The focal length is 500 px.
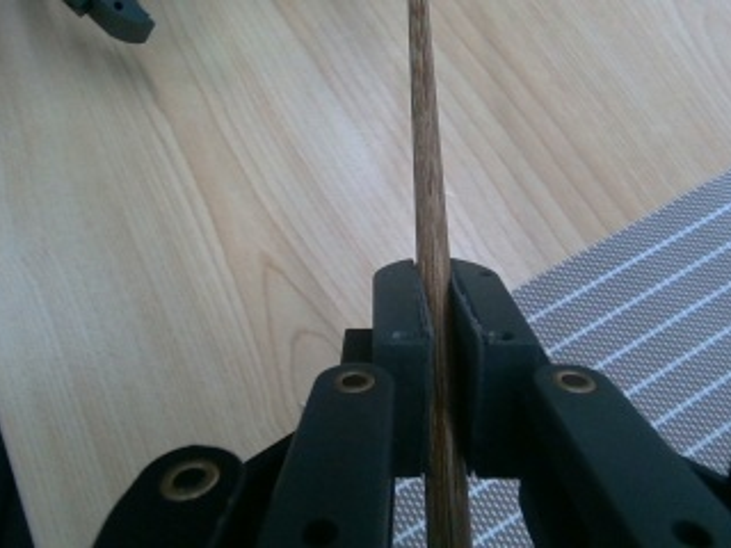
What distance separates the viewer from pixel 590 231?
188mm

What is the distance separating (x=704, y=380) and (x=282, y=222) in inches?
6.39

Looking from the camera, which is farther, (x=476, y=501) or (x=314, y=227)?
(x=314, y=227)

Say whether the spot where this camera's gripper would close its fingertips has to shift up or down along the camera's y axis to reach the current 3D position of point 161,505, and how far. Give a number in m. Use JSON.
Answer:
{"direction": "down", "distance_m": 0.018}

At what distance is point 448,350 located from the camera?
89mm

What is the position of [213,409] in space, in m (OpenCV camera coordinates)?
(-0.050, 0.045, 0.165)

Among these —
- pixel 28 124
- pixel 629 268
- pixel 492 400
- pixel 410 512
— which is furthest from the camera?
pixel 28 124

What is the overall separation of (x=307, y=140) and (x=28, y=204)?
107 mm

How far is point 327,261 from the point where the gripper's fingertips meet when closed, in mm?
77

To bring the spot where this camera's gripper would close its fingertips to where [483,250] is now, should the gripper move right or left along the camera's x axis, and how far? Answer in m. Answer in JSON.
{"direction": "right", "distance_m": 0.030}

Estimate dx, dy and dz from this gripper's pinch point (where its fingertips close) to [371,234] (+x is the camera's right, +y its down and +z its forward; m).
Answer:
(-0.012, -0.021, 0.075)

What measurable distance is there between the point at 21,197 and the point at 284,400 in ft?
0.42

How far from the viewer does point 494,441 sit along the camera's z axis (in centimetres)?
7.6

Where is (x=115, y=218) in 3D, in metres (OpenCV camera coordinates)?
(-0.093, -0.021, 0.189)

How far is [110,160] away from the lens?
197mm

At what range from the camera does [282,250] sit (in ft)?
0.61

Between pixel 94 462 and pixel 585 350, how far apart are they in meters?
0.17

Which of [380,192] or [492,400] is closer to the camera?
[492,400]

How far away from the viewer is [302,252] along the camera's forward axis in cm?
18.4

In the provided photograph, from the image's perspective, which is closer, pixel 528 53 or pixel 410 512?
pixel 410 512

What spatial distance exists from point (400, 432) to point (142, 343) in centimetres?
12.6

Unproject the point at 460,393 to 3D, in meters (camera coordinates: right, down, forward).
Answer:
(0.016, 0.020, 0.084)

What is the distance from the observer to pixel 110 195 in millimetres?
192

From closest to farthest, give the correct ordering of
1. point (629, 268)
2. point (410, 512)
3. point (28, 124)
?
point (410, 512) < point (629, 268) < point (28, 124)

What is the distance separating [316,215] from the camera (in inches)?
7.46

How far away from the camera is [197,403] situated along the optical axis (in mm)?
166

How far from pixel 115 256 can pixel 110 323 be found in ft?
0.08
